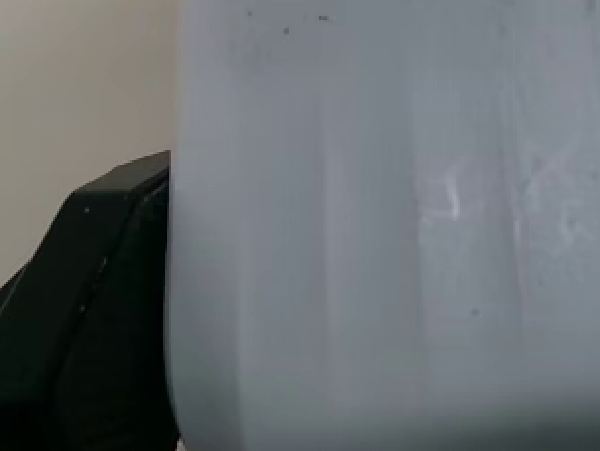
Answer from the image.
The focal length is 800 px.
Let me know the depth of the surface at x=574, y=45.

about 0.067 meters

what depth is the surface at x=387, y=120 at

about 0.070 meters

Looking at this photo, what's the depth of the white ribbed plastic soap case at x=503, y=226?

about 0.065 meters

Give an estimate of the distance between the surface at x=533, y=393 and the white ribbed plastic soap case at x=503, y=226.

about 0.013 meters

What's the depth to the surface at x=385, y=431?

about 0.066 meters

